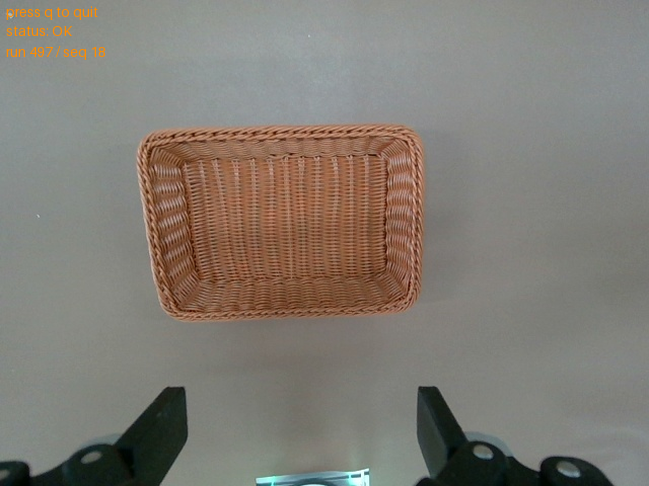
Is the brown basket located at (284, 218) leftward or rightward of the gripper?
left

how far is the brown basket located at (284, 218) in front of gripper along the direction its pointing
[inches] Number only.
15.3

